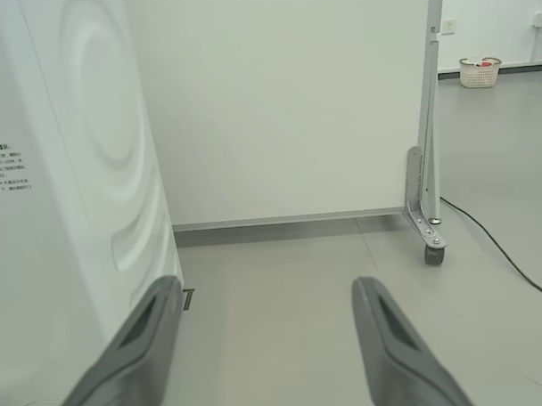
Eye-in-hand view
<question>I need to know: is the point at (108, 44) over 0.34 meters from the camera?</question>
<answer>Yep</answer>
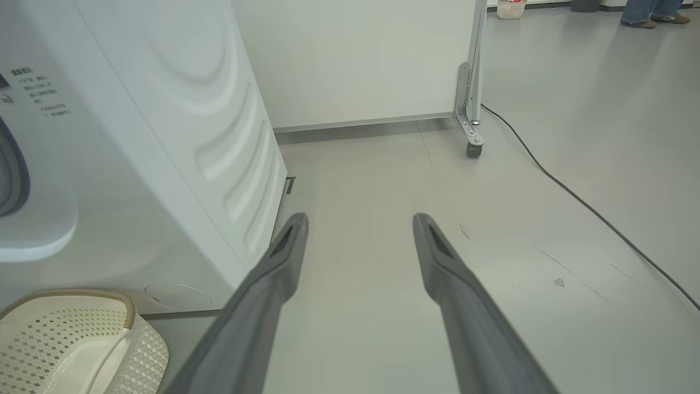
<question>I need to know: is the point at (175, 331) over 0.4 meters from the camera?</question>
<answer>Yep</answer>
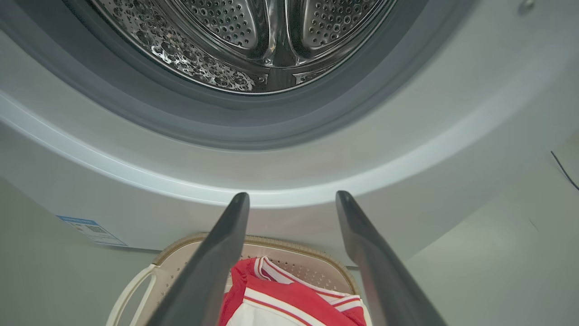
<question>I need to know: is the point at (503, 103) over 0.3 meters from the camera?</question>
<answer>Nope</answer>
